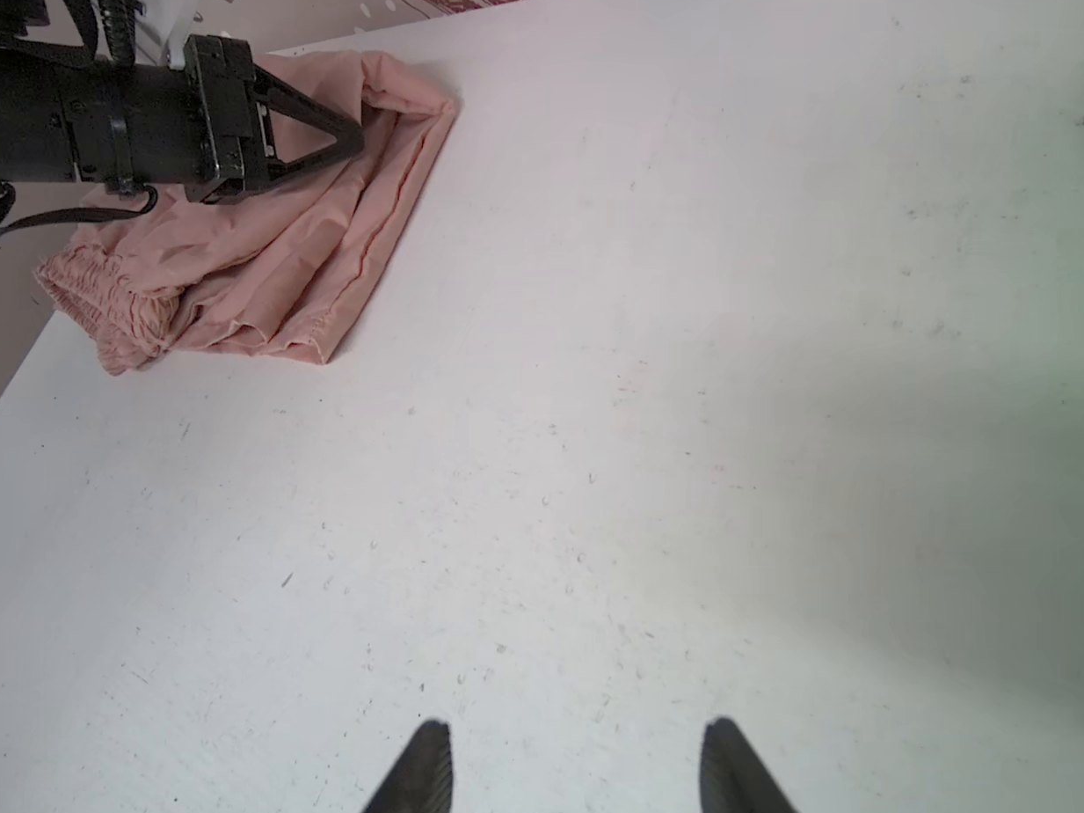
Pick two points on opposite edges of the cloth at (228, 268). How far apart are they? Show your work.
Actual size: about 30.6 cm
Edge pixels: (118, 373), (428, 82)
Size in the image = sqrt((428 - 118)^2 + (373 - 82)^2) = 425 px
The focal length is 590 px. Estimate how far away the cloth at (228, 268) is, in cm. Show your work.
Depth = focal length * actual size / size in the image = 590 * 30.6 / 425 = 42.5 cm
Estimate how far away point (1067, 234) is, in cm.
23.1
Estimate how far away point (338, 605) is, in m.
0.298
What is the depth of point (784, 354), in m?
0.258
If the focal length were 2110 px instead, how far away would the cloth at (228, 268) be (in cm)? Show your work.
Depth = focal length * actual size / size in the image = 2110 * 30.6 / 425 = 151.9 cm
